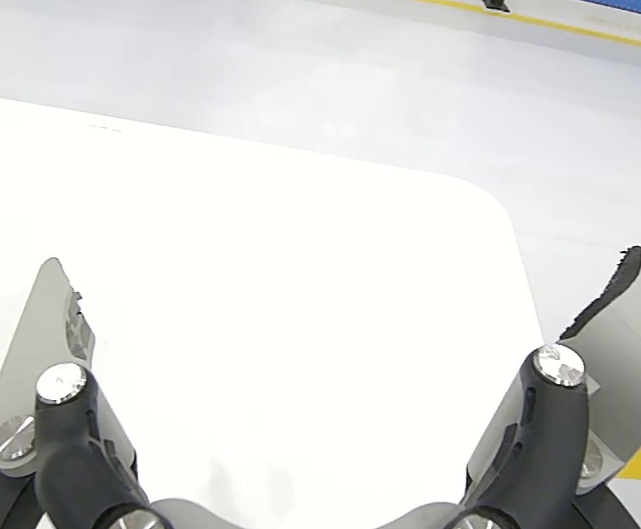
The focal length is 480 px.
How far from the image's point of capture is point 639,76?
7.947 ft

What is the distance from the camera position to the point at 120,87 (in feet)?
5.305

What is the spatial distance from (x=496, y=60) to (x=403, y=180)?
7.127ft

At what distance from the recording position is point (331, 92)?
1.809 metres

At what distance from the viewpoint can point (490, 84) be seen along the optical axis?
2071 mm

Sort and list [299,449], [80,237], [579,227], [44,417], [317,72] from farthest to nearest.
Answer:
[317,72] > [579,227] > [80,237] > [299,449] > [44,417]

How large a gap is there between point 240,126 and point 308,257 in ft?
4.390

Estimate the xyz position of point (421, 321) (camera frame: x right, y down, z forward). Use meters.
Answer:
(0.066, 0.041, 0.333)

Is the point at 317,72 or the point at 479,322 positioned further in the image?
the point at 317,72

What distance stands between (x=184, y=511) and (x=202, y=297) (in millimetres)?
262

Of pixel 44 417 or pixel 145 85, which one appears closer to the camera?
pixel 44 417

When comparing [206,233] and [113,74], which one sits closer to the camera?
[206,233]

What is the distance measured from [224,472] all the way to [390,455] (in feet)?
0.297

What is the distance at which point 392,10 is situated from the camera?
7.852 ft

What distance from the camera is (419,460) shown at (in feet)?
0.903

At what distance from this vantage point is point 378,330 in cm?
32.5

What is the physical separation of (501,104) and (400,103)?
48.3 centimetres

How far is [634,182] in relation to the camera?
1.778 m

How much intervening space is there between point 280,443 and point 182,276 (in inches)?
5.09

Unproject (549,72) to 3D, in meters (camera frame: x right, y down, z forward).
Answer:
(1.119, -0.943, 2.248)

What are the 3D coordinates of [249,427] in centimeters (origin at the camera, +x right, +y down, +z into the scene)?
(-4.2, 9.1, 27.5)

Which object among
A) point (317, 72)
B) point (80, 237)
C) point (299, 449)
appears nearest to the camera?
point (299, 449)

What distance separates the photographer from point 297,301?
33.0 cm
